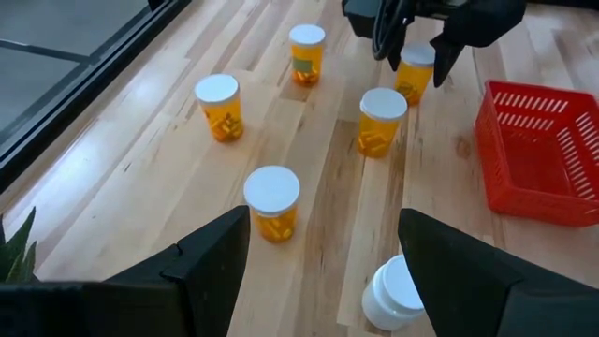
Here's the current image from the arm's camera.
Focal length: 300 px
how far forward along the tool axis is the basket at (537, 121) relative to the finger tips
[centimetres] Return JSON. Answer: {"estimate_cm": 25.6}
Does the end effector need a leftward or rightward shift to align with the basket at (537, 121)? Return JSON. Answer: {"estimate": "right"}
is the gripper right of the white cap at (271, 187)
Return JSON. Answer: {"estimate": true}
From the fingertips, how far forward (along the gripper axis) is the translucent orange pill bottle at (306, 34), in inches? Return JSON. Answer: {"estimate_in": 12.3}
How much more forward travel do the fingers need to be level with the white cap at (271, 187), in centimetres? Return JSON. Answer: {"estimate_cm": 12.6}
